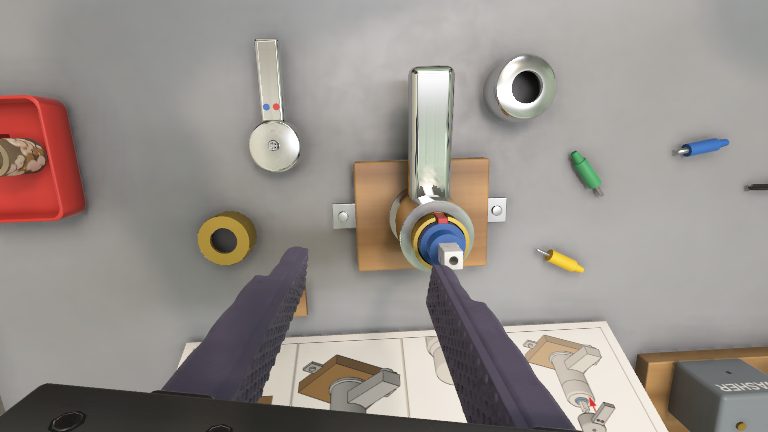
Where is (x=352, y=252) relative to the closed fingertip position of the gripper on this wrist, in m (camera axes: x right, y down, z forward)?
(-0.022, 0.002, 0.150)

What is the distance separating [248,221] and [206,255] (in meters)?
0.046

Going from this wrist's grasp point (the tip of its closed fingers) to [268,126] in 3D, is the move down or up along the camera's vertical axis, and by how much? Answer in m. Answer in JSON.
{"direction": "up", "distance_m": 0.107}

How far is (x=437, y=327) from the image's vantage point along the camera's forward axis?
17.6 centimetres

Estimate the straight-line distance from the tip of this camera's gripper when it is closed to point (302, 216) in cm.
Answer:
15.9

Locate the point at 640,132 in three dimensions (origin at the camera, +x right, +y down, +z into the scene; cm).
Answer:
(23.8, -7.7, 34.4)

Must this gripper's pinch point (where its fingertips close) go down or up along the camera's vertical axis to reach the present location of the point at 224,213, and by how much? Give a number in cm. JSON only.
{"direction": "up", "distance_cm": 3.6}

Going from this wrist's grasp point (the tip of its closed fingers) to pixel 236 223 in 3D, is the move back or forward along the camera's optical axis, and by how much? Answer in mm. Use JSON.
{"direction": "forward", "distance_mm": 118}

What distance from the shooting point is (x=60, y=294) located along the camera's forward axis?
351 mm

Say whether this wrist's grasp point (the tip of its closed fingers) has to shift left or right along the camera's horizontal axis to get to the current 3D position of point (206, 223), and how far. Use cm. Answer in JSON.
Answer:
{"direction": "left", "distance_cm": 14.6}

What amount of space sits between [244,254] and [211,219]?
41 mm

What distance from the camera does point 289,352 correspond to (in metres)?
0.354

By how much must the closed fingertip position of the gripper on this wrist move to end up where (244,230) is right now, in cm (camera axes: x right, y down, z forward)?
(-11.4, -2.1, 12.0)

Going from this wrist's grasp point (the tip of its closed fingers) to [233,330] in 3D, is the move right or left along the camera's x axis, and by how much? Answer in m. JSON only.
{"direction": "left", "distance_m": 0.037}

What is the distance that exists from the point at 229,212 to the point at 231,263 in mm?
46

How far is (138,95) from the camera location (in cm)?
31.7

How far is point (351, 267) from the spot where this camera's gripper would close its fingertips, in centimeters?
15.6

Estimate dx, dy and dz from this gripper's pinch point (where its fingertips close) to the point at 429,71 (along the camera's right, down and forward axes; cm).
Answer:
(4.0, -13.2, 4.7)

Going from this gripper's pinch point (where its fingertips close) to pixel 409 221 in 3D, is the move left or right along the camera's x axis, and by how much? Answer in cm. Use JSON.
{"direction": "right", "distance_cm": 2.7}

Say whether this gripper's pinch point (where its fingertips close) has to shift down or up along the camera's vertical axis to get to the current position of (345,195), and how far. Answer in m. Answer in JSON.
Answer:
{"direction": "up", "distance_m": 0.053}
